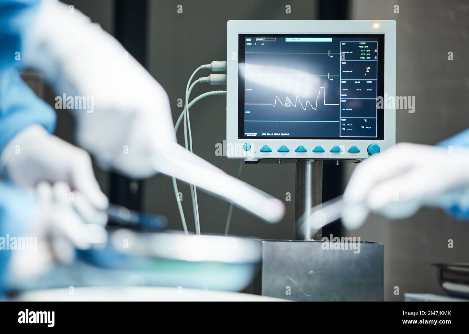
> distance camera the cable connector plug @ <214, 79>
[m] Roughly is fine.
Roughly 1.26m from the viewpoint.
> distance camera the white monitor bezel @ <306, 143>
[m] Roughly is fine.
Roughly 1.15m from the viewpoint.
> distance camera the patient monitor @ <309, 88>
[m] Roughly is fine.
Roughly 1.16m from the viewpoint.
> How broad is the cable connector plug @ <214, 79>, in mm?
It measures about 20mm.
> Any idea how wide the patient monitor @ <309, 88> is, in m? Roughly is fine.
The patient monitor @ <309, 88>: about 0.30m.
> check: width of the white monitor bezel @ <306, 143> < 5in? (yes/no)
No.
